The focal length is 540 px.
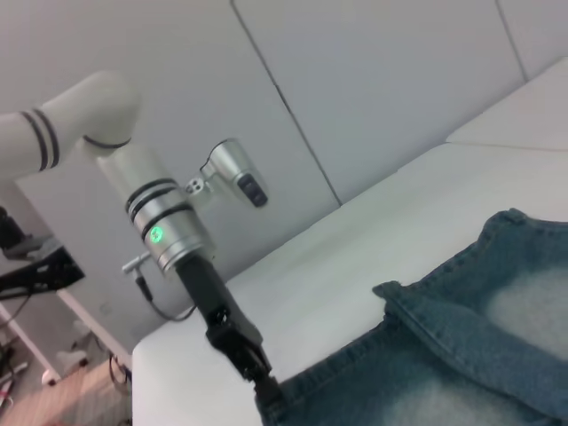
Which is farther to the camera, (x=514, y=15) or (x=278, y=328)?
(x=514, y=15)

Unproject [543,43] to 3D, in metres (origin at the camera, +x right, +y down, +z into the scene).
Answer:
(0.436, -0.293, 0.933)

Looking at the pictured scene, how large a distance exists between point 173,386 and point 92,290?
0.957 m

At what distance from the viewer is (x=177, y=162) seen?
0.797m

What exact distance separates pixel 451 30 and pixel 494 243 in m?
0.492

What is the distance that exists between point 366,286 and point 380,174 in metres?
0.339

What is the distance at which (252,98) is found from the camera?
0.809m

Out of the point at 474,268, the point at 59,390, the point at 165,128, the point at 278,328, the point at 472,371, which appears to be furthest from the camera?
the point at 59,390

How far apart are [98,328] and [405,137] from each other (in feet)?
3.537

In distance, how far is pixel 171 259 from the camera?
1.601 feet

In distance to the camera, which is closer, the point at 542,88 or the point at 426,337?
the point at 426,337

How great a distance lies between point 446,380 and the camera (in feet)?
1.326

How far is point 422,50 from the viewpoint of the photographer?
87.1cm

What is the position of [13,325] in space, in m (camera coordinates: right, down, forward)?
(-1.400, 0.564, 2.754)

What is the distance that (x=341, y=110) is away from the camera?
85.4 cm

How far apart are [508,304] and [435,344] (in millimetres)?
78

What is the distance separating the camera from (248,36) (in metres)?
0.788

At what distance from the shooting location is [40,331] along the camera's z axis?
2.842m

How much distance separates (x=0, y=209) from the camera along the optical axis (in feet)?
5.950

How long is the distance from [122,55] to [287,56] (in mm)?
237

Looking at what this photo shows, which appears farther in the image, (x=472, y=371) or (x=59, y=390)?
(x=59, y=390)

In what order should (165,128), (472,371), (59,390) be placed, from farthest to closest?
(59,390), (165,128), (472,371)

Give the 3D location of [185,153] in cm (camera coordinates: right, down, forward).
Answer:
(-15.5, -9.1, 79.7)
